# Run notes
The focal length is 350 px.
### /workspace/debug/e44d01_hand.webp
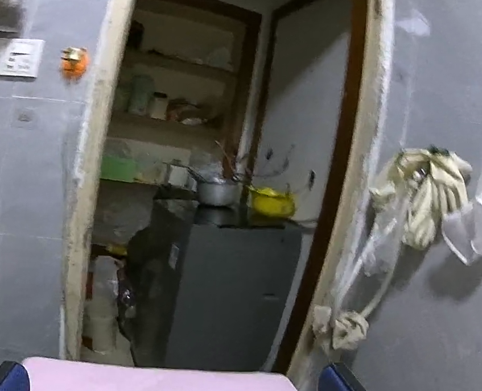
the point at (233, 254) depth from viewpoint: 125 cm
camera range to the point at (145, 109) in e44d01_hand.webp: 195 cm
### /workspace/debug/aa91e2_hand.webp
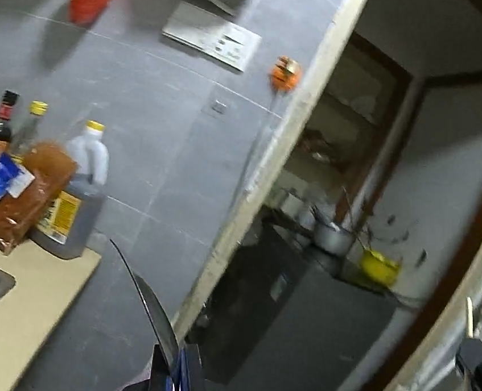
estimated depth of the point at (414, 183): 164 cm
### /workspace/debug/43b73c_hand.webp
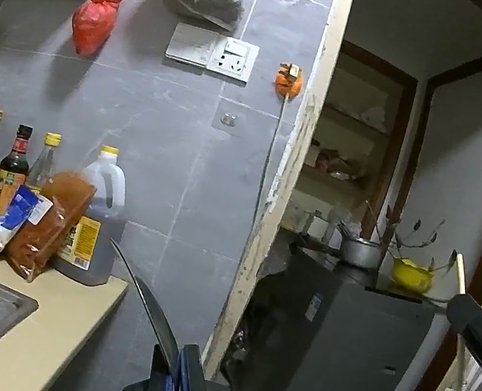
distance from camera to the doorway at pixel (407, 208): 176 cm
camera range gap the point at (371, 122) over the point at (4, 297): 161 cm
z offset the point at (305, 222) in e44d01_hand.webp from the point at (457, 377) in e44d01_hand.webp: 81 cm
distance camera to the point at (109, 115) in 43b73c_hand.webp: 66 cm
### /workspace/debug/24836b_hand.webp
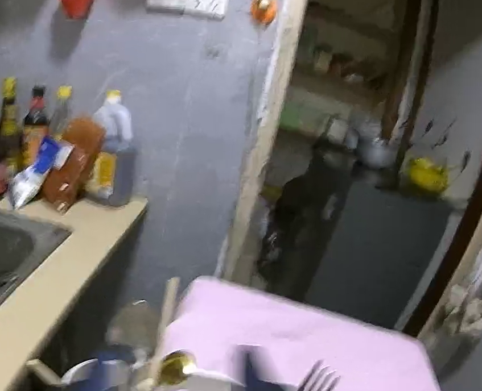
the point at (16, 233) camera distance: 57 cm
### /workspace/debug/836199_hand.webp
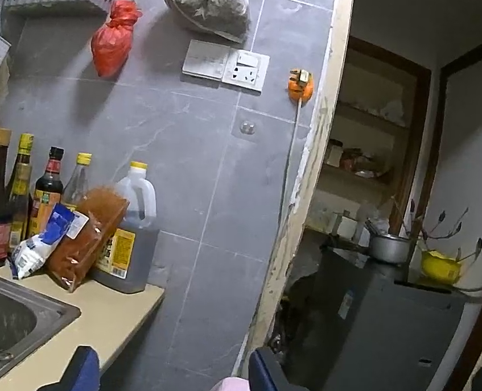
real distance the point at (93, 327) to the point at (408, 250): 135 cm
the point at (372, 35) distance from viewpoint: 191 cm
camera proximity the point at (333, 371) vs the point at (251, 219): the point at (251, 219)
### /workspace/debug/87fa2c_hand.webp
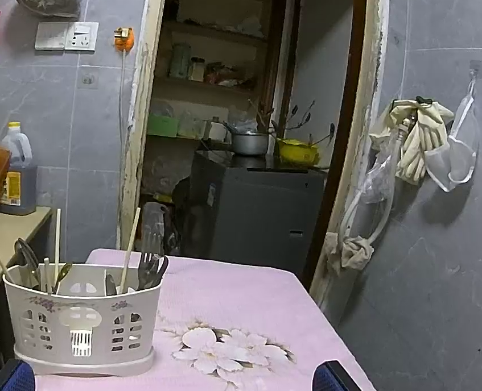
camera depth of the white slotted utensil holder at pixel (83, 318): 34 cm
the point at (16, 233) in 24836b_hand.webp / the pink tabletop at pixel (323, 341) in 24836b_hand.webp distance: 59 cm
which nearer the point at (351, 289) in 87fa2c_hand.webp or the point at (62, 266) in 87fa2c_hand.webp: the point at (62, 266) in 87fa2c_hand.webp
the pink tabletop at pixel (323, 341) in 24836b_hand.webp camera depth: 51 cm
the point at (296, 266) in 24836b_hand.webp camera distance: 154 cm
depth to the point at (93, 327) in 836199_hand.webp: 46 cm
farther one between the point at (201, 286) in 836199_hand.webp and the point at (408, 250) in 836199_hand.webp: the point at (408, 250) in 836199_hand.webp
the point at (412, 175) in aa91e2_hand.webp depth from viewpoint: 168 cm
